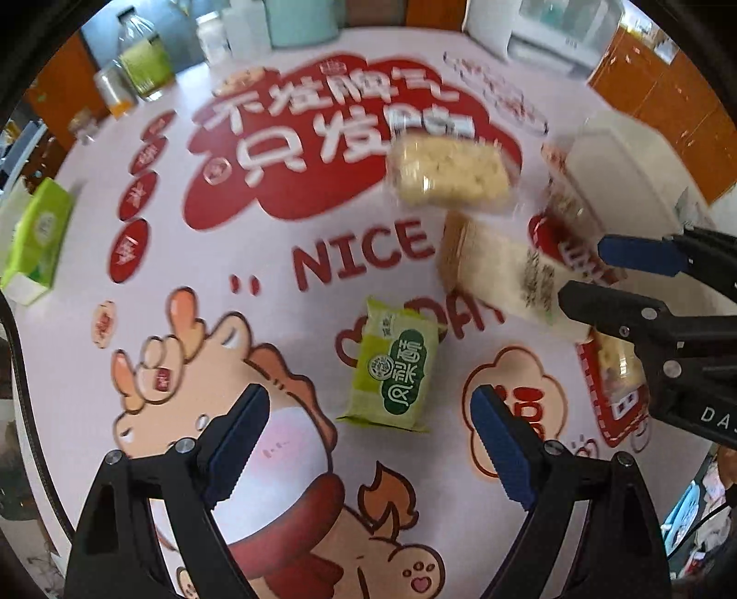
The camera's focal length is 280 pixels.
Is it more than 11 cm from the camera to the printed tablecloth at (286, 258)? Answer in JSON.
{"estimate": true}
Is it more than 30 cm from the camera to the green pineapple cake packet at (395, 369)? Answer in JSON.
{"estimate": false}
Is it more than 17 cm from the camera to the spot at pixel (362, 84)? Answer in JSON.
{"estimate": true}
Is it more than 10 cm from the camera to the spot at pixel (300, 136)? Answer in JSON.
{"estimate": true}
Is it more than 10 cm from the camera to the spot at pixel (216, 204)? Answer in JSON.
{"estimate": true}
